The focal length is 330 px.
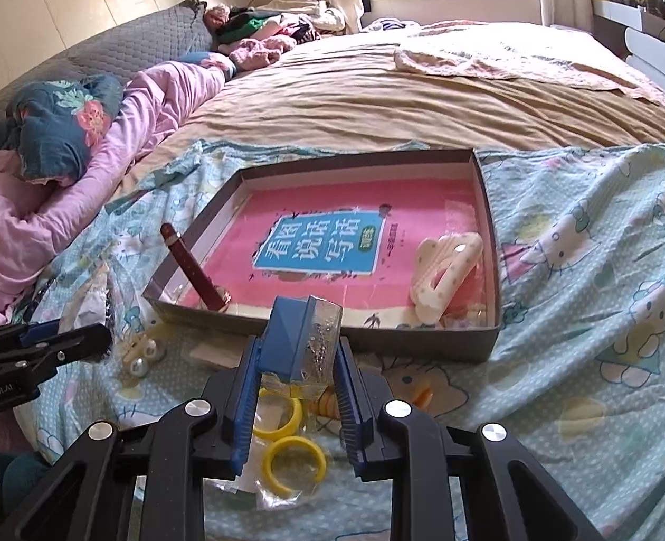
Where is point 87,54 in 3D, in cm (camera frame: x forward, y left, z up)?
(98.9, 118.4, 109.4)

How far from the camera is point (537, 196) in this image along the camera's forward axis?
0.274 metres

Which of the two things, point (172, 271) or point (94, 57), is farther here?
point (94, 57)

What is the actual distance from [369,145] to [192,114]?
0.811m

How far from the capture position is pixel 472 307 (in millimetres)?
227

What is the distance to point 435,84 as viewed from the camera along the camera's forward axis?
22.58 inches

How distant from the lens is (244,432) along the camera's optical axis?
0.072 metres

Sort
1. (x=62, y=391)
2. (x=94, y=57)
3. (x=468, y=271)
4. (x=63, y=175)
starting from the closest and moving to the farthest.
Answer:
(x=468, y=271) < (x=62, y=391) < (x=63, y=175) < (x=94, y=57)

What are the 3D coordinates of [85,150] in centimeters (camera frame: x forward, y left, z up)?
(52.0, 53.1, 26.5)

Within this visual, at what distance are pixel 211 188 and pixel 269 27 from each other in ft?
5.602

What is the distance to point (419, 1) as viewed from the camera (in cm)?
186.3

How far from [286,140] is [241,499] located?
539mm

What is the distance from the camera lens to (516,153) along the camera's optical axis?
0.332 metres

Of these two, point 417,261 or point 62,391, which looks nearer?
point 417,261

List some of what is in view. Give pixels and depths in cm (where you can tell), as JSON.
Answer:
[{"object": "rings", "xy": [295, 458]}, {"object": "tray", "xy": [490, 257], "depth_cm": 22.7}, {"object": "bedsheet", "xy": [589, 289]}]

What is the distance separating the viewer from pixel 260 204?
39.9cm

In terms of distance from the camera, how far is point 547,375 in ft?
0.554

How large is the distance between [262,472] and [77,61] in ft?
5.988
